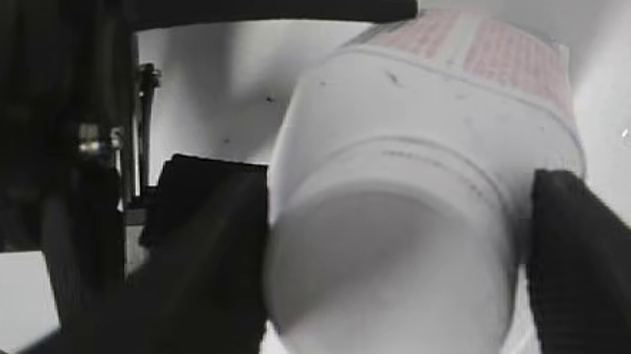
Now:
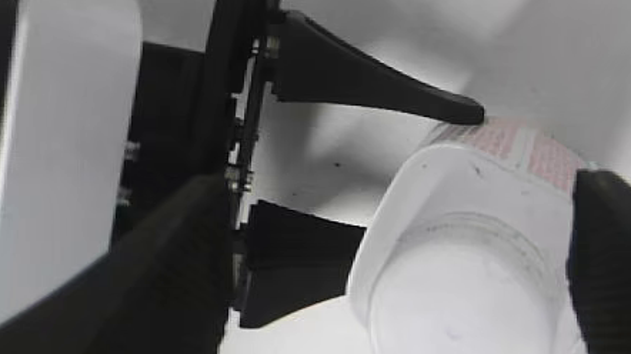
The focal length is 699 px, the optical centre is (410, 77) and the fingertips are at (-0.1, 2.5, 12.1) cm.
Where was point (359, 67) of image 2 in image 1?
out of view
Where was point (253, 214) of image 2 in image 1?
[165, 174]
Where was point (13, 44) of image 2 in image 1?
out of view
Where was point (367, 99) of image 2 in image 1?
[262, 9]
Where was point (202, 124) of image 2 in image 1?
[36, 77]
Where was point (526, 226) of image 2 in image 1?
[465, 142]
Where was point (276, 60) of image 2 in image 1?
out of view
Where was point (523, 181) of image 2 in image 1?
[456, 83]
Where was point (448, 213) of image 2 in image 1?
[360, 140]
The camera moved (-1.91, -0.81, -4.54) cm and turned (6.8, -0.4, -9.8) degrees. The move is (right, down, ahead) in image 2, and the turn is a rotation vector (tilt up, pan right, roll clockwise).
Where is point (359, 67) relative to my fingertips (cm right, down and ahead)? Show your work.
Match in image 1: out of view, so can't triangulate
Depth by eye ≈ 20.6 cm
Right of the camera = (x - centre x) * depth / focal length = (359 - 410) * 20.6 / 699 = -1.5 cm
Down from the camera = (y - centre y) * depth / focal length = (67 - 77) * 20.6 / 699 = -0.3 cm
From the fingertips = (right, down, depth) - fingertips = (-1.5, -0.3, 20.6) - (-0.1, 2.5, 12.1) = (-1.4, -2.8, 8.5) cm
Would the fingertips close on that exact spot? no
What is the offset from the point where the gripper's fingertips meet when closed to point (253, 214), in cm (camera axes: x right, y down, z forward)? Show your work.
Match in image 1: (165, 174)
Lens distortion: small
Corrected for the turn = (165, 174) rotated by (-6.8, 0.4, 9.8) degrees = (145, 216)
Shift in x = 145 - 253 = -108 px
Pixels from centre = 145 - 410 = -265 px
Depth = (focal length * move right - pixels from centre * move ahead) / shift = (699 * (-1.91) - (-265) * (-4.54)) / (-108) = (-1335.09 - 1203.1) / (-108) = -2538.19 / (-108) = 23.5 cm
Right of the camera = (x - centre x) * depth / focal length = (253 - 410) * 23.5 / 699 = -5.3 cm
Down from the camera = (y - centre y) * depth / focal length = (214 - 77) * 23.5 / 699 = 4.6 cm
From the fingertips = (right, down, depth) - fingertips = (-5.3, 4.6, 23.5) - (-0.1, 2.5, 12.1) = (-5.2, 2.1, 11.4) cm
Would the fingertips close on that exact spot? no
